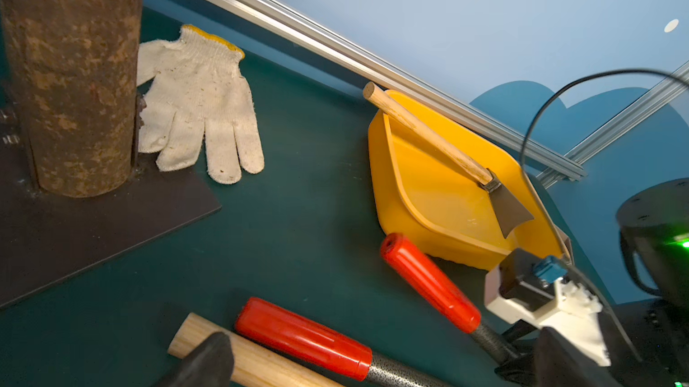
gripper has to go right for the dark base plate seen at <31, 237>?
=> No
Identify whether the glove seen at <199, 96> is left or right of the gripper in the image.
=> Going by the photo, left.
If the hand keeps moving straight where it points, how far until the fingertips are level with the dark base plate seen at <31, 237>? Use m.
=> It's 0.09 m.
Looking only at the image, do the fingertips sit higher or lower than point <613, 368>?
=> The fingertips are higher in the image.
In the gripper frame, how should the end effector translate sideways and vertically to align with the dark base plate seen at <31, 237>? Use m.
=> Move 0.22 m left and 0.04 m down.
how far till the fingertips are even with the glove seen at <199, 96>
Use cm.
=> Approx. 26 cm.
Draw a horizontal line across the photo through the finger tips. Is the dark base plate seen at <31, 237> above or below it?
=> In the photo, the dark base plate seen at <31, 237> is above the finger tips.
